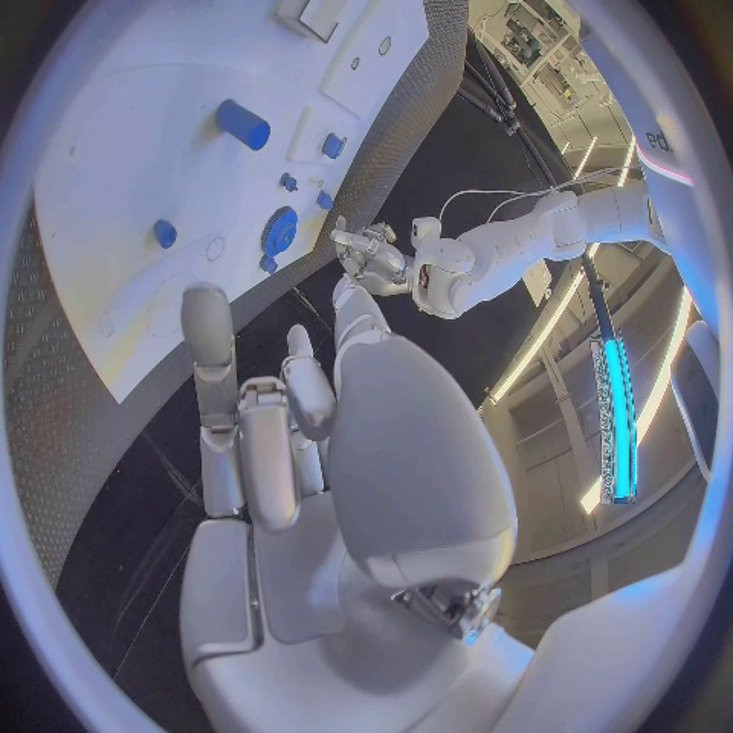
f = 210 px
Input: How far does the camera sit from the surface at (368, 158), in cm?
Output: Around 32.8 centimetres.
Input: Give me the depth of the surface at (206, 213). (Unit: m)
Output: Roughly 0.127 metres.
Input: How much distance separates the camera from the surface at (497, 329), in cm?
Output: 98.5 centimetres from the camera.
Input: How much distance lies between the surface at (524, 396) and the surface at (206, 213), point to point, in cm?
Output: My estimate is 298.6 centimetres.
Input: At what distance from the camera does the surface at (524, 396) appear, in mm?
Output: Somewhere near 2091 millimetres.
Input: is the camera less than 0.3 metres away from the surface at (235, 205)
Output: Yes
